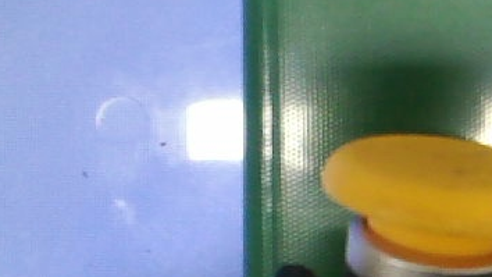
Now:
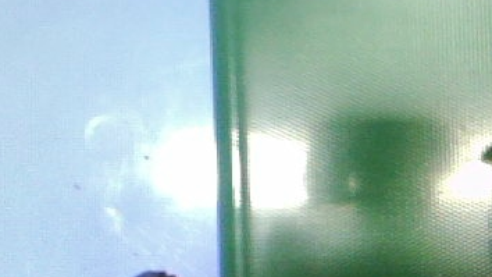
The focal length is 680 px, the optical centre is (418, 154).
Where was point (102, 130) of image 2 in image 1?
[114, 113]
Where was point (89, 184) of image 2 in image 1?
[99, 172]
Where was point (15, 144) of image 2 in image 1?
[19, 125]
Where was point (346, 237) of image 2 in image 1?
hidden
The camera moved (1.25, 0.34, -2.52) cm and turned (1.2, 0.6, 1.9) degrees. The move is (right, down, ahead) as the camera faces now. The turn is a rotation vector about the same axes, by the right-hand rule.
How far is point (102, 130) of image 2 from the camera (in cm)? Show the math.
Same point in image 1: (114, 113)
Lens distortion: small
Corrected for the turn = (114, 113) rotated by (-1.2, -0.6, -1.9) degrees = (105, 137)
Parallax in y = 137 - 130 = 7 px, too small to triangulate
Depth ≈ 24.6 cm
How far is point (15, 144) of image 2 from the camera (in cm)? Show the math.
Same point in image 1: (19, 125)
Lens distortion: too large to triangulate
Depth ≈ 24.6 cm
